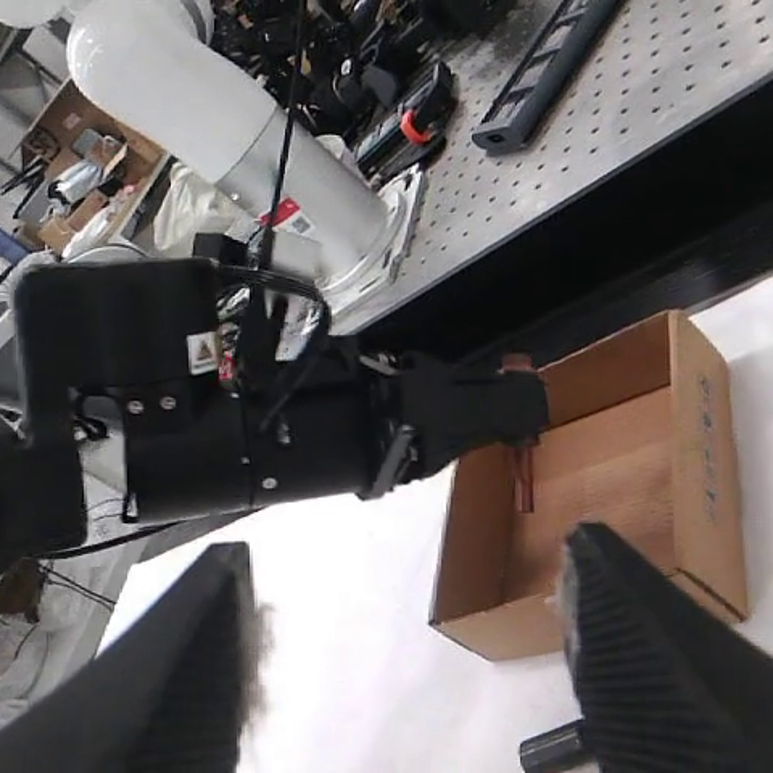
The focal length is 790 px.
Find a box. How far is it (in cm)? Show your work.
Pixel: (635, 458)
Edges: (451, 499), (736, 471)
Size in pixels = sqrt((736 - 451)^2 + (499 - 471)^2) = 286 px
Actual size: about 15.5 cm
Depth = focal length * actual size / size in pixels = 790 * 15.5 / 286 = 42.8 cm
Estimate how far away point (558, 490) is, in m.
0.467
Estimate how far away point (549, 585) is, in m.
0.427
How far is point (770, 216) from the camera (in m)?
0.474
